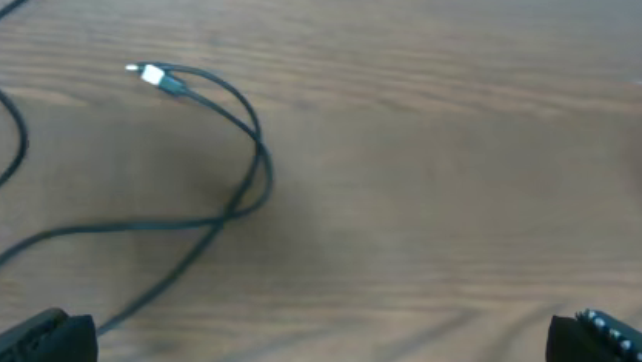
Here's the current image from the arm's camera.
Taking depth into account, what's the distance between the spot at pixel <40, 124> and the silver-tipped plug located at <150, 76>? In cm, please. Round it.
About 9 cm.
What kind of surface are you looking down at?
I'm looking down at a brown surface that looks like wood.
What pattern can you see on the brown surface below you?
Wood grain
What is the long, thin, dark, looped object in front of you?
A cable
